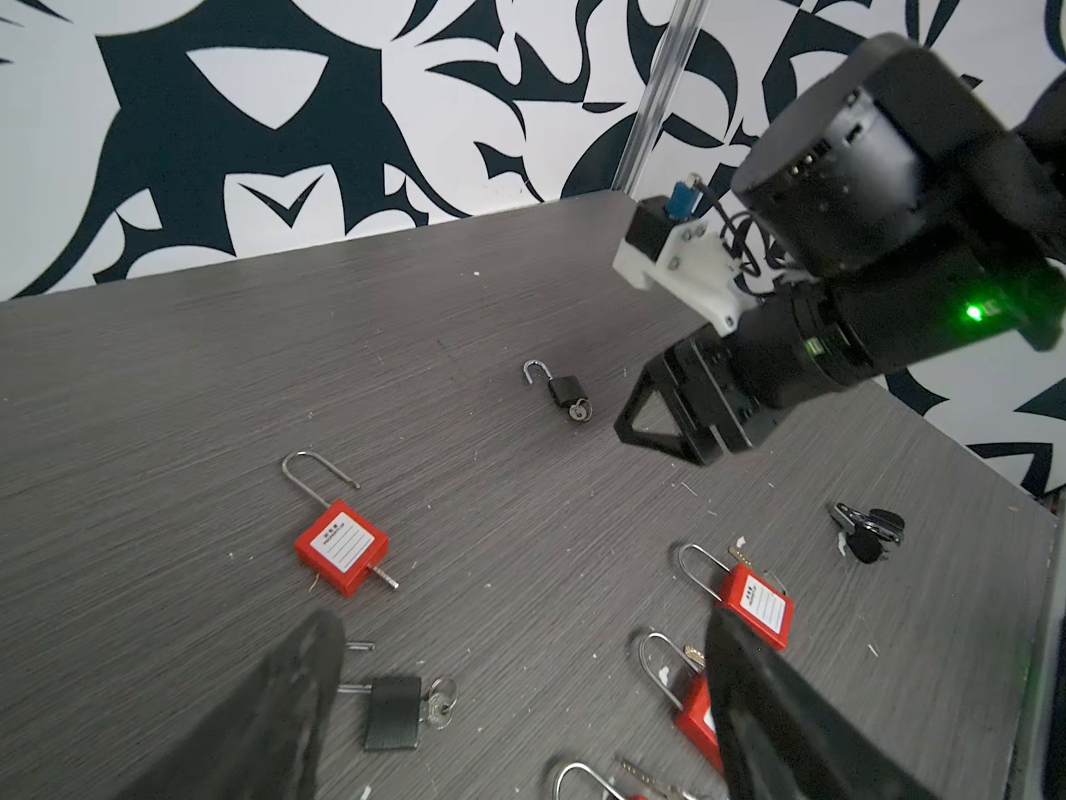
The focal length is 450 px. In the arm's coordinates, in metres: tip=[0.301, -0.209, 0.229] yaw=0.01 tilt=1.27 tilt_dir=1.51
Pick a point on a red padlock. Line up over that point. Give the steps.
Red padlock: at (747, 595)
Spot straight below the gripper: (431, 781)
Offset right in the picture ≈ 0.221 m
Offset up in the picture ≈ 0.101 m
Picture right, in the arm's axes = (cos(yaw), sin(yaw)) = (cos(0.01), sin(0.01)) = (1.000, 0.010)
Picture up, in the arm's axes = (-sin(yaw), cos(yaw)) = (-0.010, 1.000)
Move = offset right × picture right + offset up × picture up = 0.221 × (1.000, 0.010) + 0.101 × (-0.010, 1.000) = (0.220, 0.103) m
Goal = tip + move = (0.301, -0.209) + (0.220, 0.103) = (0.521, -0.106) m
Distance to move = √(0.220² + 0.103²) = 0.243 m
Lined up to begin with (within 0.02 m)? 0.243 ≥ 0.02, so no
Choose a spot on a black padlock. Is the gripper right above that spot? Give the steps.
Black padlock: at (564, 387)
Spot straight below the gripper: (431, 781)
Offset right in the picture ≈ 0.097 m
Offset up in the picture ≈ 0.283 m
Picture right, in the arm's axes = (cos(yaw), sin(yaw)) = (cos(0.01), sin(0.01)) = (1.000, 0.010)
Picture up, in the arm's axes = (-sin(yaw), cos(yaw)) = (-0.010, 1.000)
Move = offset right × picture right + offset up × picture up = 0.097 × (1.000, 0.010) + 0.283 × (-0.010, 1.000) = (0.094, 0.284) m
Goal = tip + move = (0.301, -0.209) + (0.094, 0.284) = (0.395, 0.075) m
Distance to move = √(0.094² + 0.284²) = 0.299 m
Lined up (within 0.02 m)? 0.299 ≥ 0.02, so no
